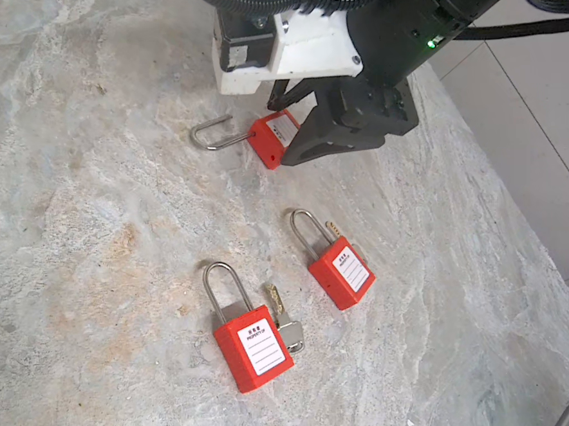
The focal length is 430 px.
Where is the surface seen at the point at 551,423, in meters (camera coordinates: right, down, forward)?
(0.273, 0.209, 0.487)

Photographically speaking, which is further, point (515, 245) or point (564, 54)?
point (564, 54)

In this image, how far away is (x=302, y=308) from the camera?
35.3cm

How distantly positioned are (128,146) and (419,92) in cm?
45.0

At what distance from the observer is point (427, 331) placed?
434mm

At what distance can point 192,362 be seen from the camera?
10.70 inches

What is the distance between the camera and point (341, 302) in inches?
14.67

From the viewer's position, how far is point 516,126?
72.5 centimetres

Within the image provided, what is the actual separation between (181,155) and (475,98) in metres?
0.550

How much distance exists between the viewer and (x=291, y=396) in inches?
12.08

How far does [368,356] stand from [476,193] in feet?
1.070

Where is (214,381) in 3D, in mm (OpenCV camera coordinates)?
(-47, 106, 276)

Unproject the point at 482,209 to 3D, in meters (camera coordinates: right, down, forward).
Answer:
(0.239, 0.003, 0.606)

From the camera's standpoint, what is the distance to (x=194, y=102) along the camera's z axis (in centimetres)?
38.7

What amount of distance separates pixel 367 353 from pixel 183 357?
0.171 m

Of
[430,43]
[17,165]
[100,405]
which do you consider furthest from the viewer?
[430,43]

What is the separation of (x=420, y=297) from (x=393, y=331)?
62mm

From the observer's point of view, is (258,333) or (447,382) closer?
(258,333)

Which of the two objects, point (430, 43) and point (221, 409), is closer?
point (221, 409)

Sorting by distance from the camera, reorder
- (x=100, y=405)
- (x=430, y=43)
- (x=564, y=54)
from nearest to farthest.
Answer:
(x=100, y=405) → (x=430, y=43) → (x=564, y=54)

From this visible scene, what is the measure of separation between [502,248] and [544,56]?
26.4cm

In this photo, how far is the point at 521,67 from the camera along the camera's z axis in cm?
71.0

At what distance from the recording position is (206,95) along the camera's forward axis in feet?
1.316
